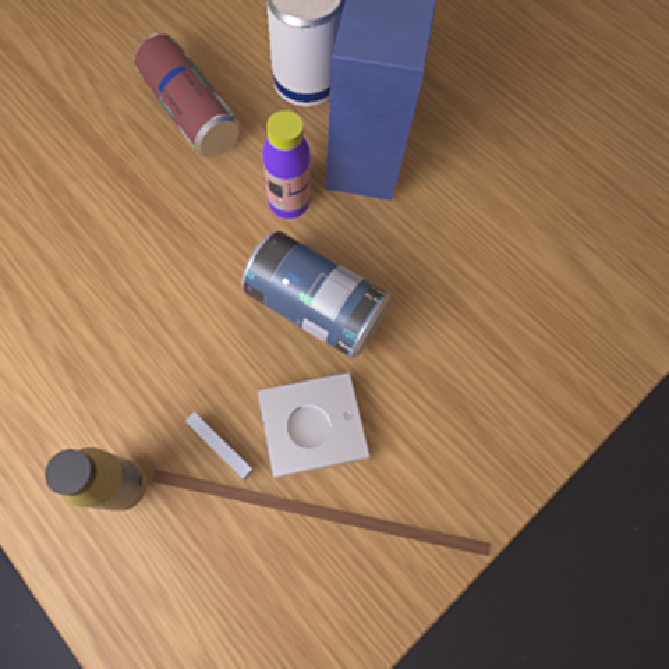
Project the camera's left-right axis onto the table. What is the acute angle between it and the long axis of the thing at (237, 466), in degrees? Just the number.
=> 42
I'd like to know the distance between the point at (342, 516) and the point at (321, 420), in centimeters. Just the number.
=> 8
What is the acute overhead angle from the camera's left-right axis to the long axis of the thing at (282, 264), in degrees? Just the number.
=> 32
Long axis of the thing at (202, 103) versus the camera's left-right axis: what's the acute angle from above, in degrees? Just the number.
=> 55
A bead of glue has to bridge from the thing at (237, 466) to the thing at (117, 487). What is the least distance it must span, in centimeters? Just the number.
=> 5
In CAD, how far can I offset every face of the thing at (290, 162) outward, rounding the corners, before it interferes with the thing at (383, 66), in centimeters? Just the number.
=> 2
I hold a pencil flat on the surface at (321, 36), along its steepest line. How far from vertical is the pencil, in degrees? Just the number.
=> 0
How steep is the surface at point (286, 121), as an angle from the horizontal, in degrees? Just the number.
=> 0
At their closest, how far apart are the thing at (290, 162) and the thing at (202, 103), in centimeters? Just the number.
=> 6
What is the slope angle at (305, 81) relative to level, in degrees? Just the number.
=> 90
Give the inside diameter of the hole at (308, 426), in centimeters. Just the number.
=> 4
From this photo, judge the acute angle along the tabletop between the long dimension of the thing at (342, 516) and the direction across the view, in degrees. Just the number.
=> 11
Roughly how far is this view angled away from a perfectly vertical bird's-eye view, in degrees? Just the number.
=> 19
